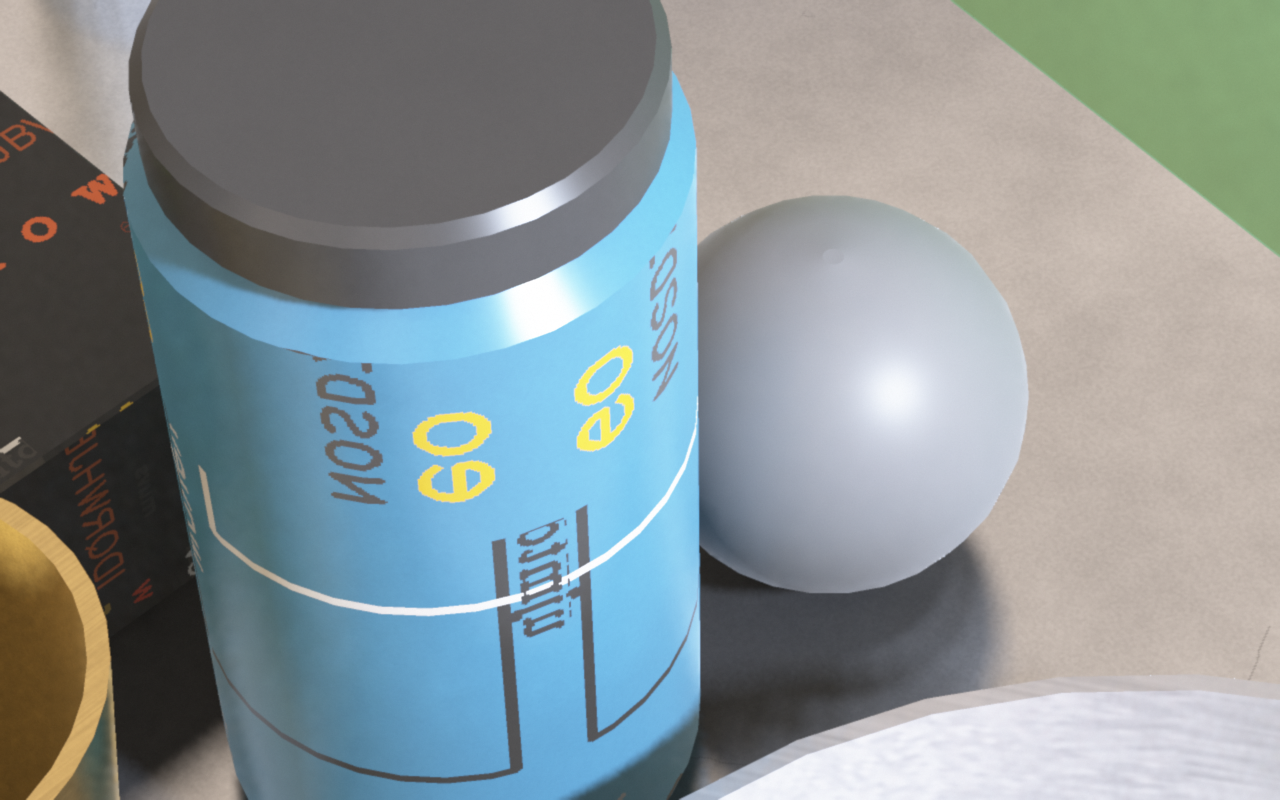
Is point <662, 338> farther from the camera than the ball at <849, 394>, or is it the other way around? ball at <849, 394>
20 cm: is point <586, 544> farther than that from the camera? Yes.
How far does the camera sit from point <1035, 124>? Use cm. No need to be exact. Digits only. 65
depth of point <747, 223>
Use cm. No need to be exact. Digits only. 55
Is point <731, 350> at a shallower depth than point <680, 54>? Yes.
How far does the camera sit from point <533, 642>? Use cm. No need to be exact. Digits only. 48
